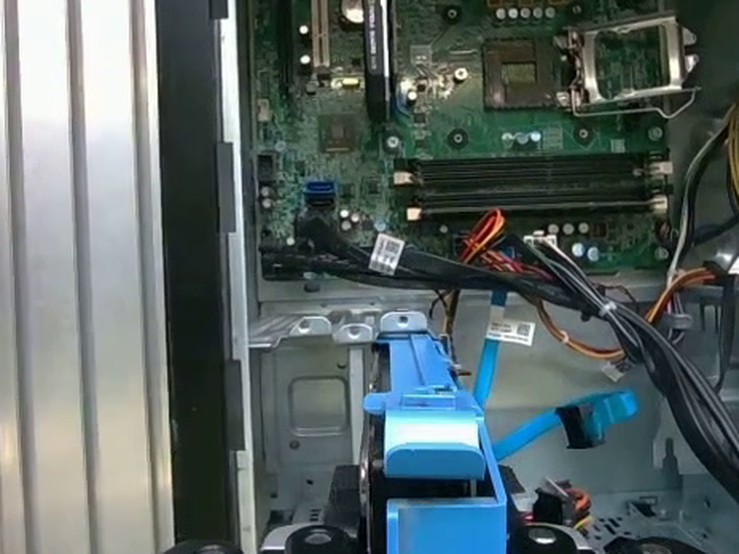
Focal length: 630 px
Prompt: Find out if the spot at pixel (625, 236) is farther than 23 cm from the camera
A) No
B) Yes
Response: B) Yes

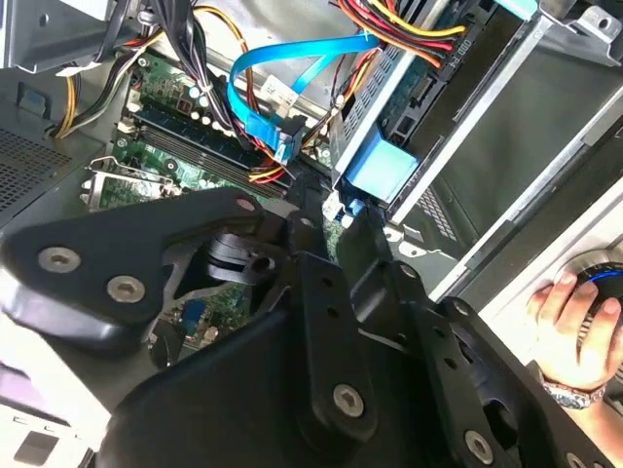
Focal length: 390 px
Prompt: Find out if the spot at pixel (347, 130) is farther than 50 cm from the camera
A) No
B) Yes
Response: A) No

